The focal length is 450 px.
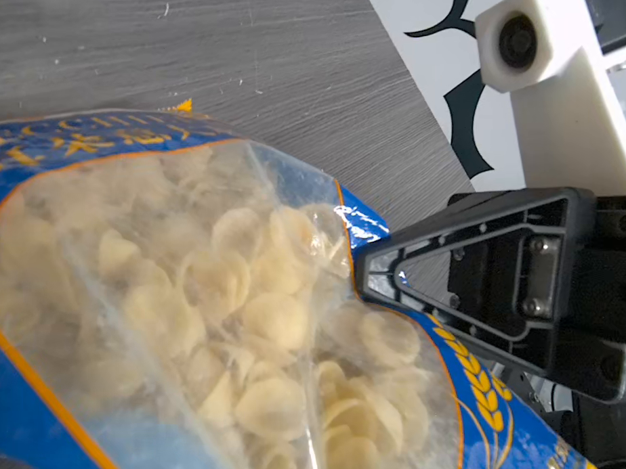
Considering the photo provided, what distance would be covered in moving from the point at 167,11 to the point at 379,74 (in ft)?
0.900

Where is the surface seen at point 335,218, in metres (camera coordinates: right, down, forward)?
(0.007, -0.005, 0.165)

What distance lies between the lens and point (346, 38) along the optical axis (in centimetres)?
53.5

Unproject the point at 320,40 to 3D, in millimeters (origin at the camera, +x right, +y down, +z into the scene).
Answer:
(3, -184, 490)

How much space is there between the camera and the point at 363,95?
0.508m

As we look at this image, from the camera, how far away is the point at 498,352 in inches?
6.94

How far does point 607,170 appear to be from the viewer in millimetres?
190

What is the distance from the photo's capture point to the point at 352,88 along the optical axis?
498mm

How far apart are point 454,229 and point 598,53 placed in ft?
0.269

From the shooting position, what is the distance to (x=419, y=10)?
66.3cm

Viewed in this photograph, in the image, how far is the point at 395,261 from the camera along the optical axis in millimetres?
171

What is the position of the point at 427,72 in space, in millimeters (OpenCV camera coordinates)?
(152, -208, 683)

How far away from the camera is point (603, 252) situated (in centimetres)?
17.5

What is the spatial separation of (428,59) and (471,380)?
600mm

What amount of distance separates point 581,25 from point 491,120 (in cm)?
49.8

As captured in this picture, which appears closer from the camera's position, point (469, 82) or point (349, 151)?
point (349, 151)

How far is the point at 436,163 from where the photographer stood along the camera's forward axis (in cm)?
57.0

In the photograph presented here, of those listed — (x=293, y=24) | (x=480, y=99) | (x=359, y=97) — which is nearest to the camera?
(x=293, y=24)

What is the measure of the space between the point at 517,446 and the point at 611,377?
0.050m

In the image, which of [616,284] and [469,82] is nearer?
[616,284]

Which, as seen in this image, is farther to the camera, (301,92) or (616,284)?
(301,92)

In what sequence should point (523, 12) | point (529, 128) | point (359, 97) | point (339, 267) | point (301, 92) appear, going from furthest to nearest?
1. point (359, 97)
2. point (301, 92)
3. point (529, 128)
4. point (523, 12)
5. point (339, 267)

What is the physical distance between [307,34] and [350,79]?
62 millimetres
